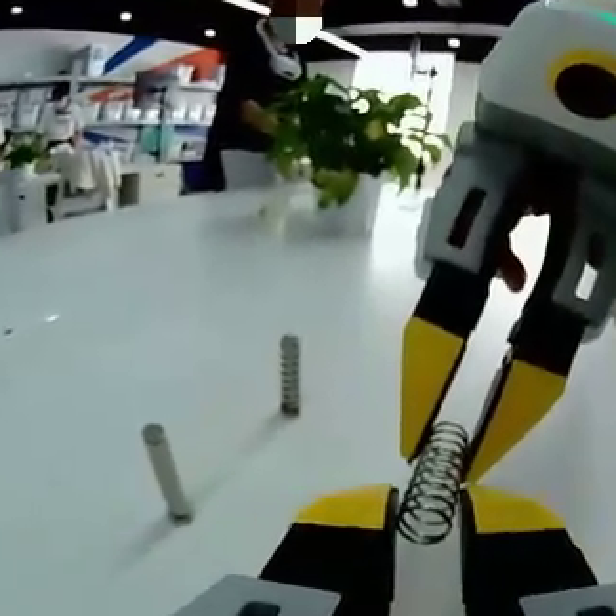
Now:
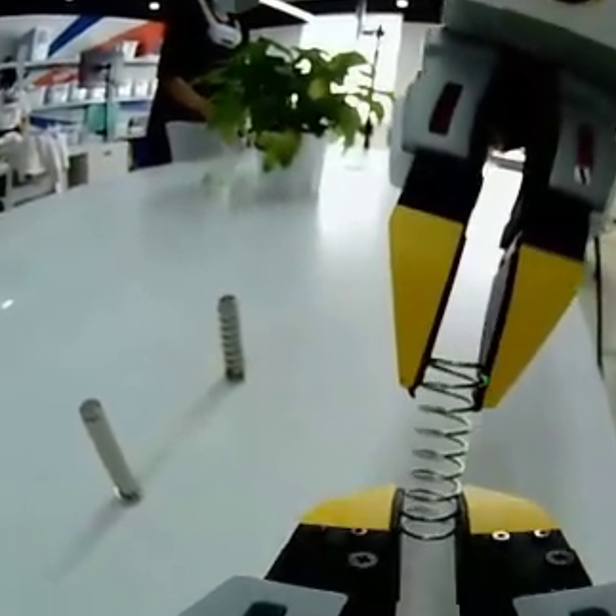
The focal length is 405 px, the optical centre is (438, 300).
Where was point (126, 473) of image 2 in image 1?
[180, 495]
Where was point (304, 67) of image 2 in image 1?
[361, 107]
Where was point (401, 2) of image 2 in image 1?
[453, 42]
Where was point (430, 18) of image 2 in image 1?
[480, 58]
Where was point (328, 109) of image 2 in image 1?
[385, 150]
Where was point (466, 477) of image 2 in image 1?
hidden
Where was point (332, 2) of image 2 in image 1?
[386, 39]
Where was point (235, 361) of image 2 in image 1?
[292, 396]
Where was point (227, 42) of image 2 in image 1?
[288, 75]
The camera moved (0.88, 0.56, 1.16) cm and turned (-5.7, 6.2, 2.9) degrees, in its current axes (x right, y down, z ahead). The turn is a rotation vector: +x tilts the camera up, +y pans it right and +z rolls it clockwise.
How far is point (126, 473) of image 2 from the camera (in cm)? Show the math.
Match in image 1: (180, 495)
Lens distortion: too large to triangulate
Depth ~ 13.6 cm
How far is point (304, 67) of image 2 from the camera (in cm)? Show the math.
Match in image 1: (361, 107)
Lens distortion: too large to triangulate
Depth ~ 64.4 cm
